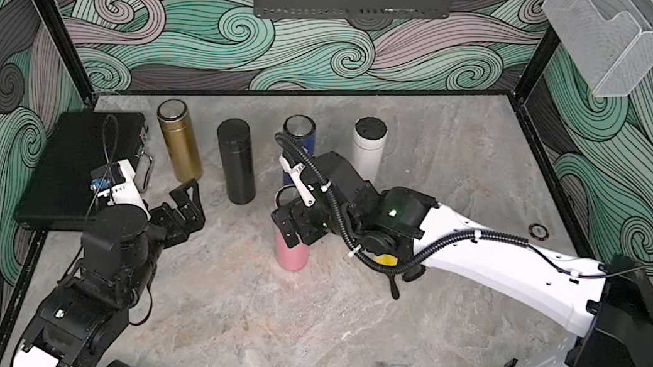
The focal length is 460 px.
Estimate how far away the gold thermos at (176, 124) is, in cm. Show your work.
Edge pixels: (167, 99), (184, 148)
Physical size ≈ 11.2 cm
Size in the image = √((184 − 167)² + (148 − 99)²) = 52 px
Distance = focal length × physical size ÷ size in the image = 460 × 11.2 ÷ 52 = 99.1 cm
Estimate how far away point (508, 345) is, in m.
0.828
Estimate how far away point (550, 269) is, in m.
0.454
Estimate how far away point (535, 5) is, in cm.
108.0
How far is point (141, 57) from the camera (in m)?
1.186
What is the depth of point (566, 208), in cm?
106.4
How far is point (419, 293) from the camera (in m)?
0.893
